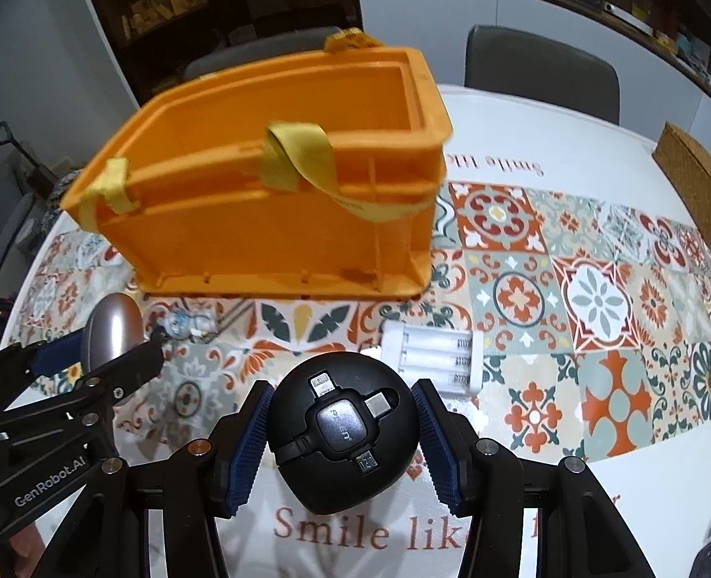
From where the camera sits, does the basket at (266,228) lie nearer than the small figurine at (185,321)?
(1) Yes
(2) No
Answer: (1)
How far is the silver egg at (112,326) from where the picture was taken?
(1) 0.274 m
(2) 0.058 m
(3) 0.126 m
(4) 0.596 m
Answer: (3)
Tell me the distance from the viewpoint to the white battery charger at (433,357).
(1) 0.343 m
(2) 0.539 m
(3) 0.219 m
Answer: (3)
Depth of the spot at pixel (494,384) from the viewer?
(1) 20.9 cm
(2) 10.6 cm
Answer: (1)
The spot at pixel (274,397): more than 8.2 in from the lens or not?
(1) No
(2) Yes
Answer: (1)
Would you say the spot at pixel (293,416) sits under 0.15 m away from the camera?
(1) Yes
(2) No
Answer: (1)
